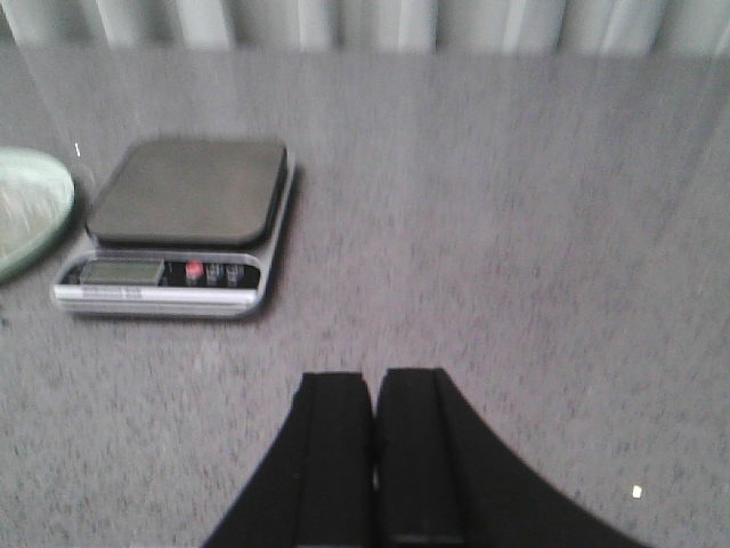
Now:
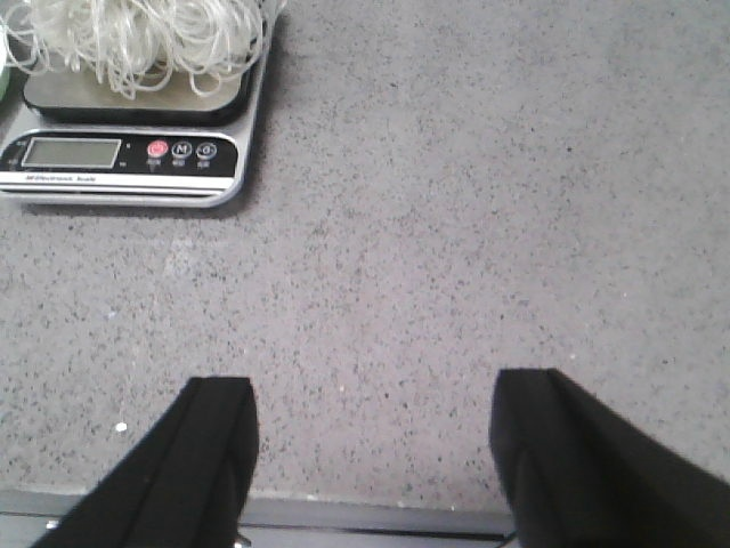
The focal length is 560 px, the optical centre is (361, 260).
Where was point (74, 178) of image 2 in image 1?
[123, 290]
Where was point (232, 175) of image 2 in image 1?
[255, 287]
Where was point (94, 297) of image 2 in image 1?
[131, 390]
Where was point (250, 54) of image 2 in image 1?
[274, 192]
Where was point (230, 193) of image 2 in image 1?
[254, 302]
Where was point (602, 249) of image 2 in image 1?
[569, 352]
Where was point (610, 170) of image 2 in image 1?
[573, 288]
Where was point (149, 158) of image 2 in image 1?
[187, 274]
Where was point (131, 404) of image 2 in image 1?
[160, 482]
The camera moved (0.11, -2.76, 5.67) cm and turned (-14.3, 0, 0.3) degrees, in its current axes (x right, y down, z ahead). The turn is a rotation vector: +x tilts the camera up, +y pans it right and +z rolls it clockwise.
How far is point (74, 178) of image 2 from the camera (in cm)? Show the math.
Same point in image 1: (123, 290)
Lens distortion: small
With the camera's turn undone = (123, 290) rotated by (14.3, 0, -0.3) degrees = (119, 150)
Parallax in x = 119 - 74 = 45 px
Pixels from centre = 119 - 361 = -242 px
Depth = (focal length * move right - pixels from centre * move ahead) / parallax = (560 * 0.11 - (-242) * 5.67) / 45 = (61.6 - (-1372.14)) / 45 = 1433.74 / 45 = 31.9 cm
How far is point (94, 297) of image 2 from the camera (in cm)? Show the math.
Same point in image 1: (131, 390)
Lens distortion: small
With the camera's turn undone = (131, 390) rotated by (14.3, 0, -0.3) degrees = (137, 249)
Parallax in y = 249 - 297 = -48 px
Pixels from centre = 249 - 260 = -11 px
Depth = (focal length * move down - pixels from centre * move ahead) / parallax = (560 * (-2.76) - (-11) * 5.67) / (-48) = (-1545.6 - (-62.37)) / (-48) = -1483.23 / (-48) = 30.9 cm
